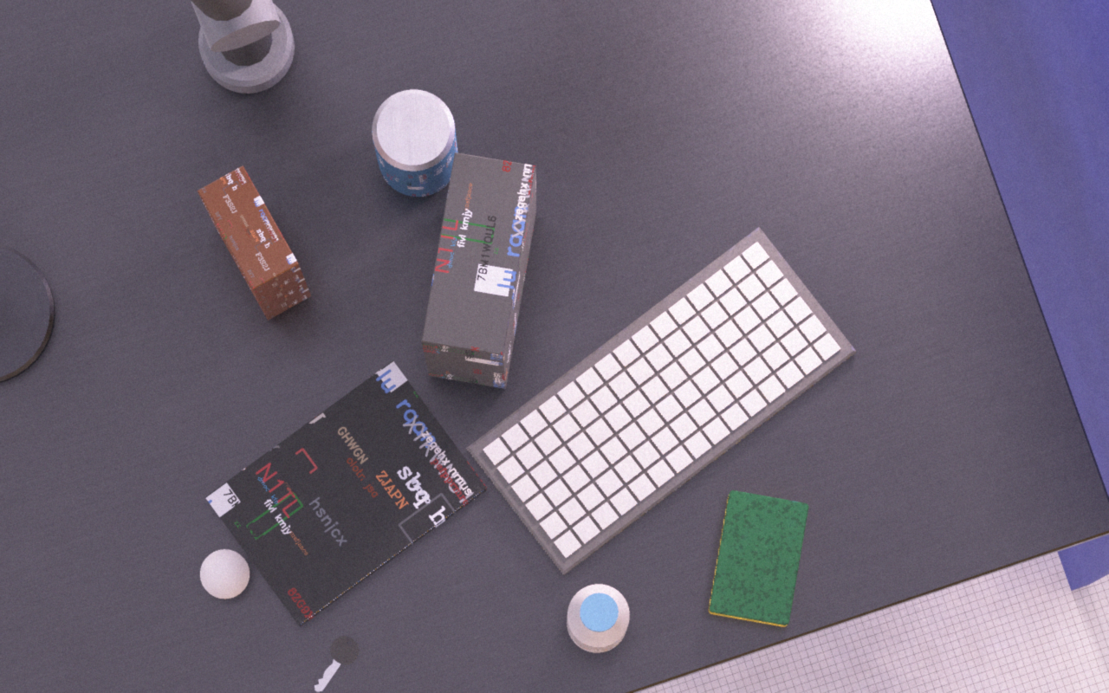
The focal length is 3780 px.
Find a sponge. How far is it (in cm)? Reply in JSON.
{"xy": [758, 558], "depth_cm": 304.8}
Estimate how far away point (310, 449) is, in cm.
306.3
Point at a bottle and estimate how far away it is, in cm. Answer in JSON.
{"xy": [598, 618], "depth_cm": 294.4}
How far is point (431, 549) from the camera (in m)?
3.07
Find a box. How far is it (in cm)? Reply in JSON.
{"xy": [480, 270], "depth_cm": 290.3}
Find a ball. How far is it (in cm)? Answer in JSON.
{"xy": [224, 573], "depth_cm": 303.0}
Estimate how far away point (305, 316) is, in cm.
310.0
